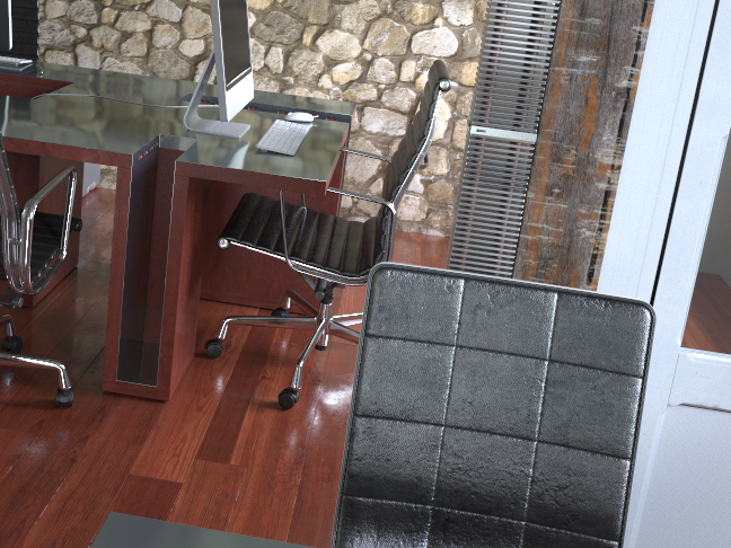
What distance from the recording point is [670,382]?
1.90 metres

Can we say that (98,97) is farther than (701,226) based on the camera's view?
Yes

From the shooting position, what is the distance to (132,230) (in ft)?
9.30

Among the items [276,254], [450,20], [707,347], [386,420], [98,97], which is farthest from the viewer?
[450,20]

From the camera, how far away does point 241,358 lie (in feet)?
10.9

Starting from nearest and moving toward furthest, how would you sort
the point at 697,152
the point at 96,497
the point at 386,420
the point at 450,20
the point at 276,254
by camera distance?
the point at 386,420, the point at 697,152, the point at 96,497, the point at 276,254, the point at 450,20

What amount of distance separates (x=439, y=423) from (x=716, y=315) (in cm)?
63

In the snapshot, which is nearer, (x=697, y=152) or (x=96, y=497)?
(x=697, y=152)

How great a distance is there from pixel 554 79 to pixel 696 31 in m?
0.24

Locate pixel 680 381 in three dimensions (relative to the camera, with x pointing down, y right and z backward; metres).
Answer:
(0.19, 0.57, -1.90)

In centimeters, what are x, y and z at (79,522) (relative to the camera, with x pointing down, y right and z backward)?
(58, -67, -235)

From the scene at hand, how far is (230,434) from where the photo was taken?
2831 millimetres

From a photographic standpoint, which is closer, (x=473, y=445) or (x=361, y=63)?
(x=473, y=445)

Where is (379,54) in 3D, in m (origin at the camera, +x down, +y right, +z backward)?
(-1.03, 0.07, -4.64)

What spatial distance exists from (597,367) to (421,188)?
3.35 meters

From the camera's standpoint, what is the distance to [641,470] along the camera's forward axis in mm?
1963

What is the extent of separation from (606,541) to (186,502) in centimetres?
124

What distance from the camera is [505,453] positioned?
5.13 ft

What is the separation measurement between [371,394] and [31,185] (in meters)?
2.13

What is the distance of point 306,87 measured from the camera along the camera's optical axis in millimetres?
4709

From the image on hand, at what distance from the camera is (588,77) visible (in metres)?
1.72

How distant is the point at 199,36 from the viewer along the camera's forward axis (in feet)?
15.3

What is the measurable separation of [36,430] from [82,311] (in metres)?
0.83
